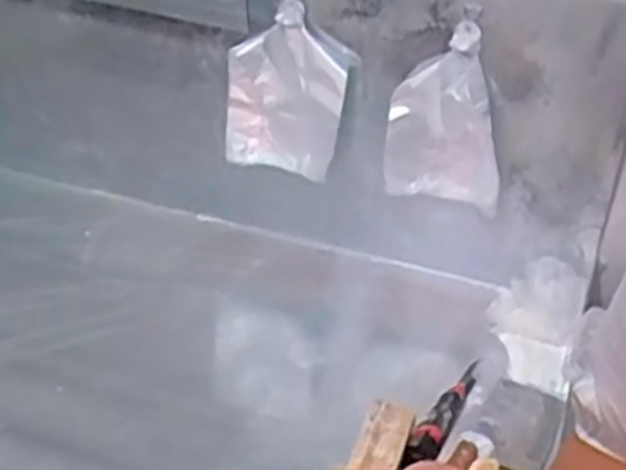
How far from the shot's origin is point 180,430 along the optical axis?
1.140 metres

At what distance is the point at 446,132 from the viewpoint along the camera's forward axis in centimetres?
137.7

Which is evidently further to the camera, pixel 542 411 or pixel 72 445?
pixel 542 411

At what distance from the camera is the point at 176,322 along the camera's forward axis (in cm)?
134.9

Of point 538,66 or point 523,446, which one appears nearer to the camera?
point 523,446

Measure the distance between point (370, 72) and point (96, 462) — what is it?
74.2 cm

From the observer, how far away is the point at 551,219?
4.867 ft

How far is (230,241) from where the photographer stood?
5.147 ft

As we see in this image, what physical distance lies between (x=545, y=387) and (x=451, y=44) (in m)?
0.523

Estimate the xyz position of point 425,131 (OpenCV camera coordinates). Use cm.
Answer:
(17.8, -16.4, 138.7)

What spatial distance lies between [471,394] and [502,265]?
1.306ft

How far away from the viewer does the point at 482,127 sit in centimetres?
136.0

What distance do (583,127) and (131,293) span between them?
0.779 m

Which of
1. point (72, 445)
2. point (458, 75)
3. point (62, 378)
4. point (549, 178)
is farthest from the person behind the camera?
point (549, 178)

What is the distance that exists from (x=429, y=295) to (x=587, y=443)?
1113 mm

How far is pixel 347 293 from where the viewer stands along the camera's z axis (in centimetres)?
145.2

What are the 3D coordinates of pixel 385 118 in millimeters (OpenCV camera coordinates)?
(122, -197, 1476)

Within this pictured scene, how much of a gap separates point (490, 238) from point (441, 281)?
0.366ft

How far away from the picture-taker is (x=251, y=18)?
4.829 ft

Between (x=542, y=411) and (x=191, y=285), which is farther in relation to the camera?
(x=191, y=285)

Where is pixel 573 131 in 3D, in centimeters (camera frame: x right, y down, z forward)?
(42.4, -16.9, 142.7)

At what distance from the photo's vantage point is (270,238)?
1.600 meters

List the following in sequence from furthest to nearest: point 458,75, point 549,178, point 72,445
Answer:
point 549,178 > point 458,75 > point 72,445
